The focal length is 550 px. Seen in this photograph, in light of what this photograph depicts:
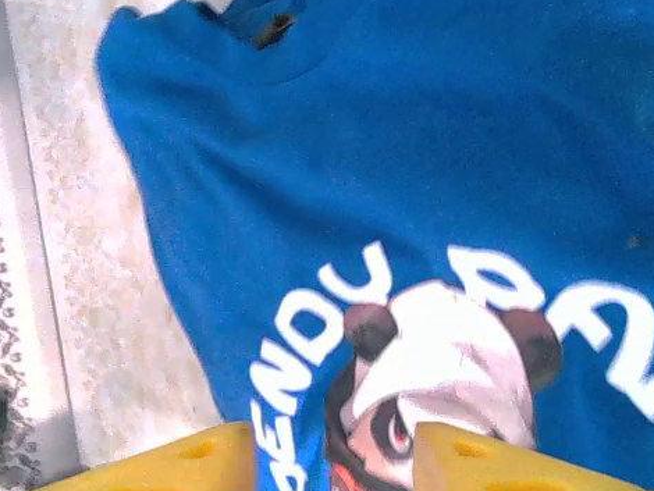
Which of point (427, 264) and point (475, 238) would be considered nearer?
point (475, 238)

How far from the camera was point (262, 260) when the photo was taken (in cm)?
22.4

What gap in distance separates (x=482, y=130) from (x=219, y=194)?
0.416 ft

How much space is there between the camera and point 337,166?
0.188m

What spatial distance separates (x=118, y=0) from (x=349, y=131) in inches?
11.77

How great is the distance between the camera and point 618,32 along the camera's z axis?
123 mm

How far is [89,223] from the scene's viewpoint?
20.51 inches

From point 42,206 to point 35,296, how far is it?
0.461 feet

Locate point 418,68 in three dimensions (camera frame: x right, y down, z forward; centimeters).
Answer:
(2.6, -5.1, 15.8)

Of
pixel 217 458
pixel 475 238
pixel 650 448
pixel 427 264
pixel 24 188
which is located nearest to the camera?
pixel 217 458

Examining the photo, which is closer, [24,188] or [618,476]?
[618,476]

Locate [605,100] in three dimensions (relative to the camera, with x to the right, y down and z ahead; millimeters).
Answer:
(64, -33, 124)

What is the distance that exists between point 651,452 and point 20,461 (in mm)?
783

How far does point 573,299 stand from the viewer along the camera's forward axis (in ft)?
0.460

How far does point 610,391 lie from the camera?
13.6 centimetres

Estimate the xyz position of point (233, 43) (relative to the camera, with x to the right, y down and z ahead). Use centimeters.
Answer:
(-3.8, -8.1, 22.0)

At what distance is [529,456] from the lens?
0.076m

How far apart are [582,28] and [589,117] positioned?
2.1 cm

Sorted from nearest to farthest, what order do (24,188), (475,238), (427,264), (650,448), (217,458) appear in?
(217,458) < (650,448) < (475,238) < (427,264) < (24,188)

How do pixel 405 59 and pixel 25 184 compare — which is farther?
pixel 25 184

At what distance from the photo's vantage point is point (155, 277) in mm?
404

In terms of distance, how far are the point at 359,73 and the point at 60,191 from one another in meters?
0.510

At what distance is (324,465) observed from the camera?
0.227 metres
